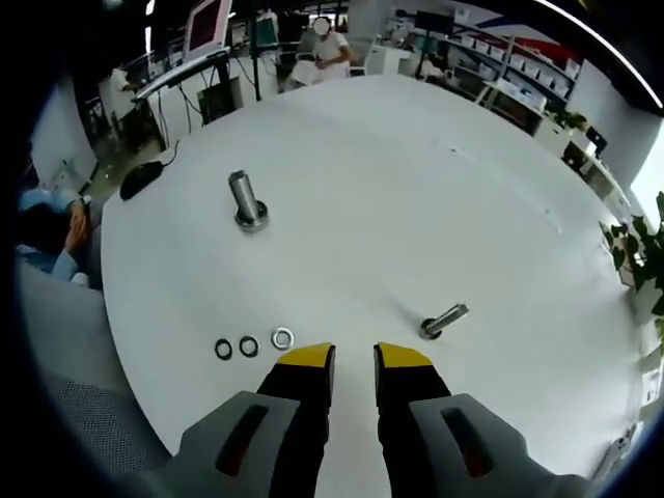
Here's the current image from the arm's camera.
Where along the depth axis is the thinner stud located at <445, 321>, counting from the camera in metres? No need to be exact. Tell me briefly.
0.14 metres.

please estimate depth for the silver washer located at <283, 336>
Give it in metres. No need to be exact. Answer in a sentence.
The depth is 0.16 metres.

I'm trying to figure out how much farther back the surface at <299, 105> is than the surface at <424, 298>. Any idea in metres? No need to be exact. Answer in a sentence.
The surface at <299, 105> is farther by 0.24 metres.

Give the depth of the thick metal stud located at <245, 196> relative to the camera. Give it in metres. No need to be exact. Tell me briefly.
Somewhere near 0.18 metres.

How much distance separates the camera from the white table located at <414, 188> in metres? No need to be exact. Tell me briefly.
0.27 metres, roughly.

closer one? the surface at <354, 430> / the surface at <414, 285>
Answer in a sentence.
The surface at <354, 430> sits closer.

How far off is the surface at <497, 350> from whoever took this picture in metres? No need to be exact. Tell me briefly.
Around 0.16 metres.

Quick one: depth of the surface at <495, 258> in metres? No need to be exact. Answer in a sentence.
I'd say 0.22 metres.

